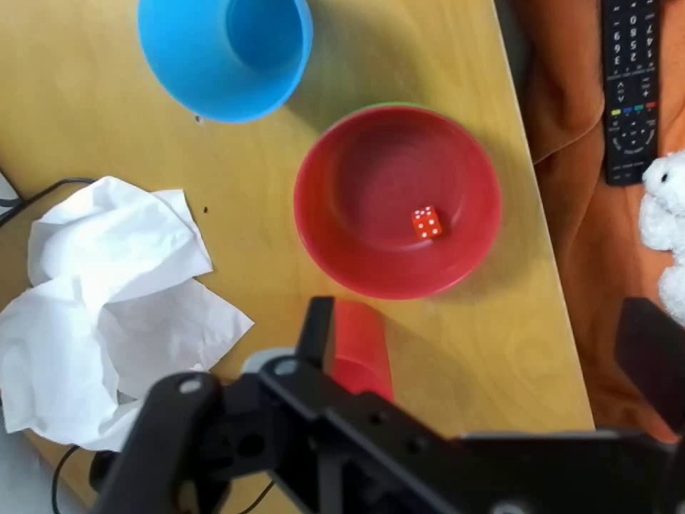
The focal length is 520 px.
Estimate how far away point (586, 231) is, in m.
0.56
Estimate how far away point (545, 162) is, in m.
0.52
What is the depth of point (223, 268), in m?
0.39
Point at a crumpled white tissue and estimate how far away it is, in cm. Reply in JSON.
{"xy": [75, 315], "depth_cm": 33.6}
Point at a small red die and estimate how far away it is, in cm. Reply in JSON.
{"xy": [425, 223], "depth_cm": 34.0}
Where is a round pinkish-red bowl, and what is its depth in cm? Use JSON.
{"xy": [399, 164], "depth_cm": 33.8}
